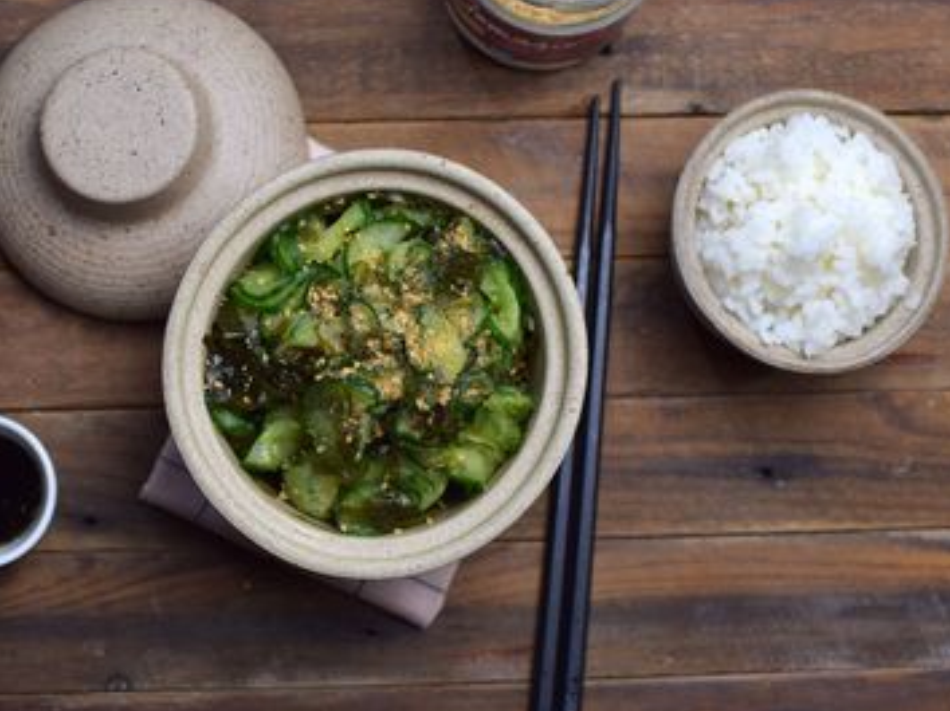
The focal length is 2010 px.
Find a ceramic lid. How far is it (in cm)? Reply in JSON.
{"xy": [130, 146], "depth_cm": 70.5}
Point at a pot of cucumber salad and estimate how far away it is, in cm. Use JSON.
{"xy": [374, 366], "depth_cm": 65.8}
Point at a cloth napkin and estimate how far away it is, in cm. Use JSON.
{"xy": [371, 591], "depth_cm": 74.0}
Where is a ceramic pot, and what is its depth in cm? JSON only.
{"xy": [546, 366], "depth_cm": 65.9}
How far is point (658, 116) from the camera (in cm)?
77.6
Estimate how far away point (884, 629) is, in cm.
77.6
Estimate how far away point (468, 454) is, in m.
0.67
